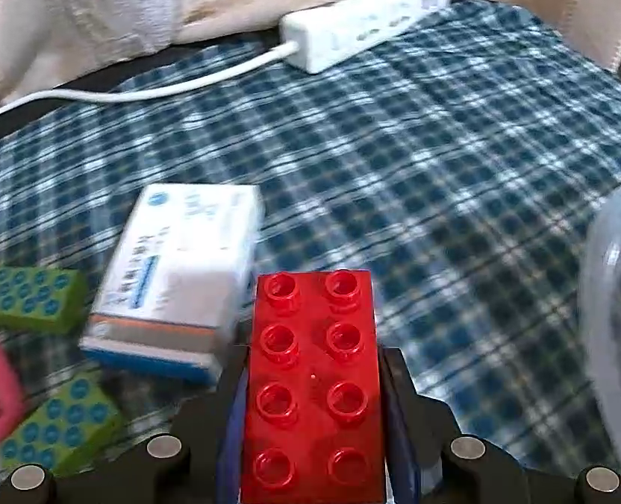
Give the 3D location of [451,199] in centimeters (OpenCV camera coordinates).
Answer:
(7.8, -2.9, 24.3)

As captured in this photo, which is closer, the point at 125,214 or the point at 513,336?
the point at 513,336

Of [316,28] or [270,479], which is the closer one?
[270,479]

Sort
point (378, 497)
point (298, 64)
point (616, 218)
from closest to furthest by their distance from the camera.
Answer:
point (378, 497), point (616, 218), point (298, 64)

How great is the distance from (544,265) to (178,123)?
0.250 meters

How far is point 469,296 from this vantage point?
20.5 centimetres

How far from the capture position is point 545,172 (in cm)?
25.3

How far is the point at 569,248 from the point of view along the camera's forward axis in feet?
0.707

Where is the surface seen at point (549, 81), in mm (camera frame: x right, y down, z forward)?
(194, -137, 317)

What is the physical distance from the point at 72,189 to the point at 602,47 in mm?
573

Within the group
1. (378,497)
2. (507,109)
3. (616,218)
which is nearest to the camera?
(378,497)

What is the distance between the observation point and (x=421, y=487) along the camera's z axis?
0.069 meters

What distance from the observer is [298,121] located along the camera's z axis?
0.973 feet

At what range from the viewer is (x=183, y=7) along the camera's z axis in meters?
0.316

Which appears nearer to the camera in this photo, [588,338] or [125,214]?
[588,338]

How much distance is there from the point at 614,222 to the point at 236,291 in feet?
0.599

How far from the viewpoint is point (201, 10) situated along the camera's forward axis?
1.121 ft

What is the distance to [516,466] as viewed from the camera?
68 millimetres

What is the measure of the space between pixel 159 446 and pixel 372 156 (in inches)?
8.88

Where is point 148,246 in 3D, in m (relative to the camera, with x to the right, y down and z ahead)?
(-0.078, -0.002, 0.212)

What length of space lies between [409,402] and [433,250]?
0.467 ft

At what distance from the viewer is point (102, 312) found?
0.190m

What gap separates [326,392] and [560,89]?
32.8cm
